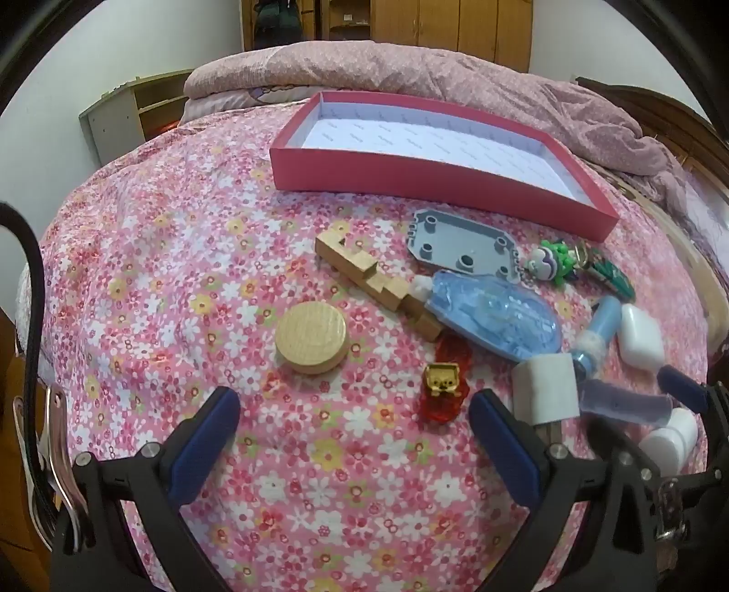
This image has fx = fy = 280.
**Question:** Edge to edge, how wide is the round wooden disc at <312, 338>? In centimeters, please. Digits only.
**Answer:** 3.0

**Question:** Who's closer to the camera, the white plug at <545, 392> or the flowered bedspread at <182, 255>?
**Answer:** white plug

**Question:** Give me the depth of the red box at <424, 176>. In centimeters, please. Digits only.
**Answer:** 15.4

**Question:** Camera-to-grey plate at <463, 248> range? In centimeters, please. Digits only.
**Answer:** 14.7

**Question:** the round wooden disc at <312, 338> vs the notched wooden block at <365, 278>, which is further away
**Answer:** notched wooden block

